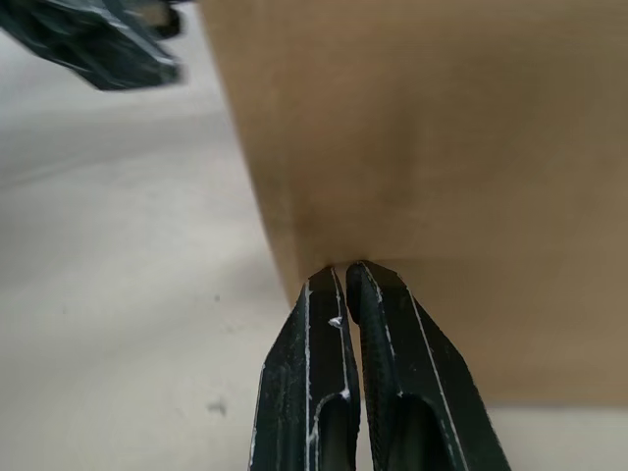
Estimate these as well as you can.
Prompt: Camera distance of the surface at [480, 214]? Measure in inches. Number only.
Response: 3.3

Prompt: Camera distance of the surface at [294, 220]? Measure in inches. Number only.
Response: 3.5

Prompt: Camera distance of the surface at [335, 251]? Measure in inches. Number only.
Response: 3.7

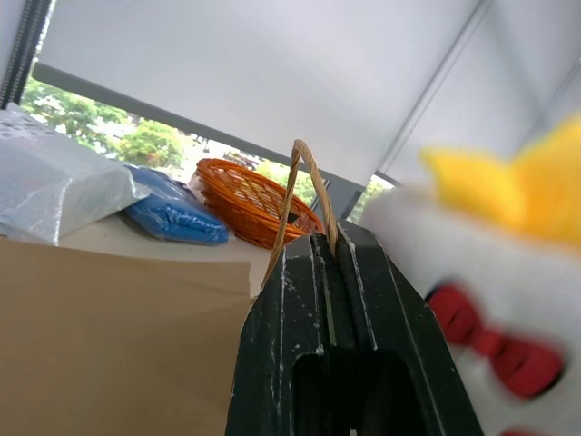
Prompt: Camera distance of the surface at [65, 223]? Measure in inches. Number only.
Response: 14.7

Prompt: Camera distance of the surface at [346, 232]? Measure in inches. Number only.
Response: 3.2

Prompt: Camera distance of the surface at [81, 28]? Measure in inches. Number only.
Response: 22.4

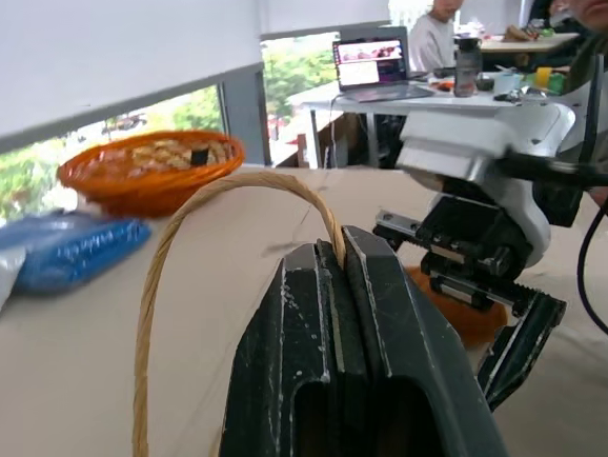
Prompt: Camera distance of the surface at [505, 143]? Measure in inches. Number only.
Response: 6.6

Prompt: Camera distance of the surface at [251, 39]? Measure in inches. Number only.
Response: 49.1

Prompt: Camera distance of the surface at [22, 274]? Measure in inches. Number only.
Response: 16.0

